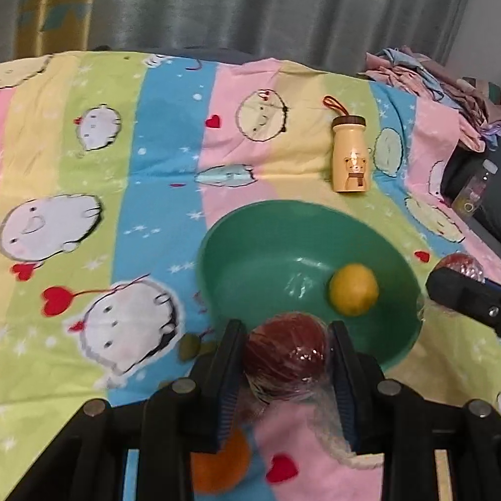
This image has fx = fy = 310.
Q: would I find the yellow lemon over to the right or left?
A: right
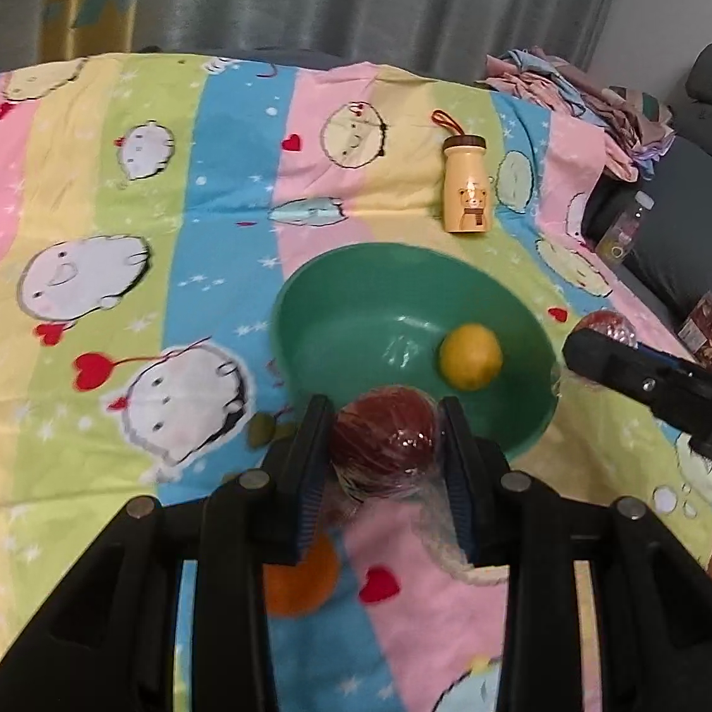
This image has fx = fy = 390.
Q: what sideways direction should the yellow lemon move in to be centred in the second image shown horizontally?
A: left
